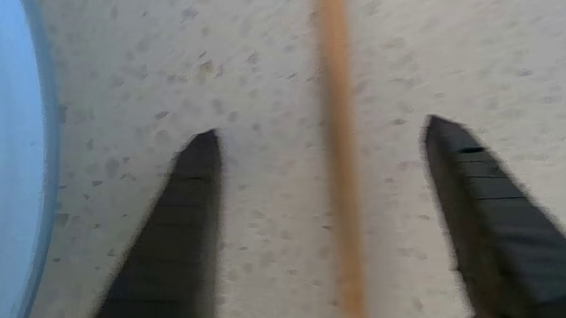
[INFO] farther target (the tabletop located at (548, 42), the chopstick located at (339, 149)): the tabletop
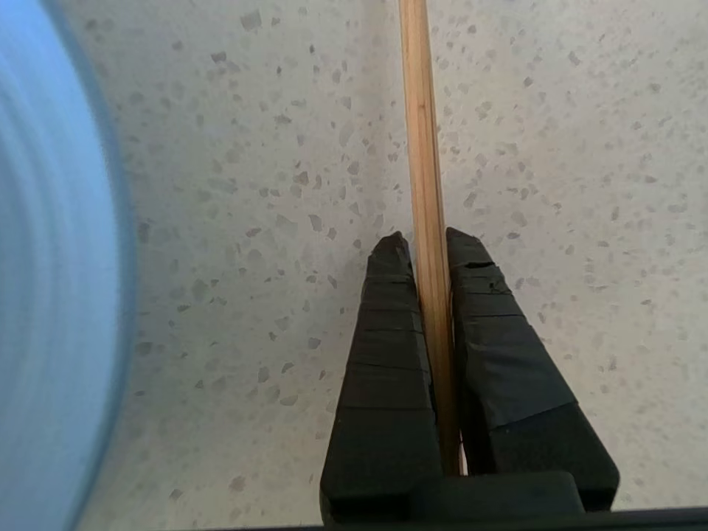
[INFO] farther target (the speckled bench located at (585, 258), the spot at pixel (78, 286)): the speckled bench located at (585, 258)
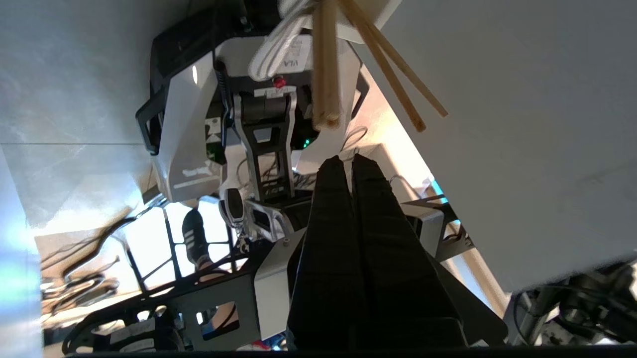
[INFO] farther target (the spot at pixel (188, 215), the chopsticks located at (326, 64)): the spot at pixel (188, 215)
